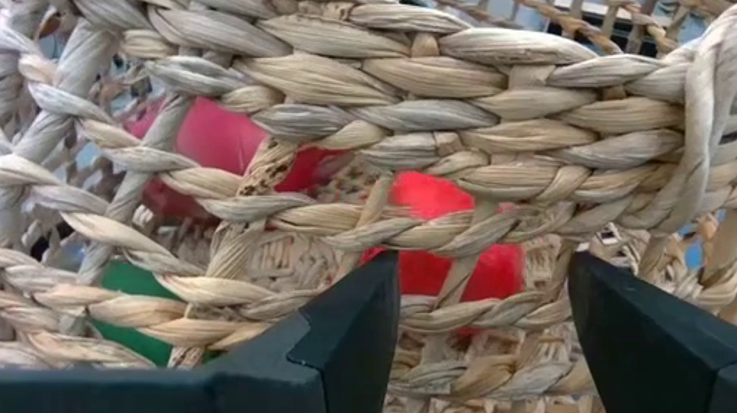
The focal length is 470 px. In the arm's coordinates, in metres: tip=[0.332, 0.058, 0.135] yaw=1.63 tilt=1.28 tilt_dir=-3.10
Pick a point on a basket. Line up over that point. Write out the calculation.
Basket: at (652, 161)
Spot straight below the gripper: (481, 276)
Offset right in the image ≈ 0.036 m
Offset up in the image ≈ 0.010 m
Image right, in the arm's axes = (cos(yaw), sin(yaw)) = (cos(1.63), sin(1.63)) = (-0.059, 0.998)
Image up, in the arm's axes = (-sin(yaw), cos(yaw)) = (-0.998, -0.059)
Move = offset right × image right + offset up × image up = 0.036 × (-0.059, 0.998) + 0.010 × (-0.998, -0.059) = (-0.012, 0.035) m
Goal = tip + move = (0.332, 0.058) + (-0.012, 0.035) = (0.320, 0.093) m
Length of the move = √((-0.012)² + 0.035²) = 0.037 m
Lined up to begin with (within 0.02 m)? 0.037 ≥ 0.02, so no
